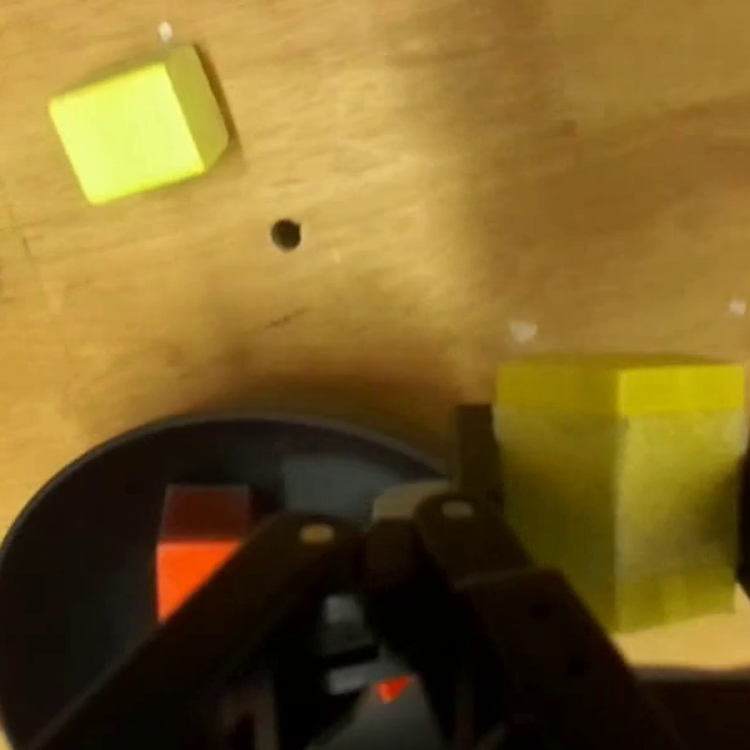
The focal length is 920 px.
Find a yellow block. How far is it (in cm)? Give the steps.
Location: (141, 130)
Edge pixels: (69, 159), (216, 98)
Size in the image = √((216 − 69)² + (159 − 98)²) = 159 px
Actual size ≈ 4.2 cm
Distance from the camera = focal length × actual size / size in the image = 920 × 4.2 / 159 = 24.3 cm
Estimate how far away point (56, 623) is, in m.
0.274
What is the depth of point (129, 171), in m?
0.239
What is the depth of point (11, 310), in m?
0.288
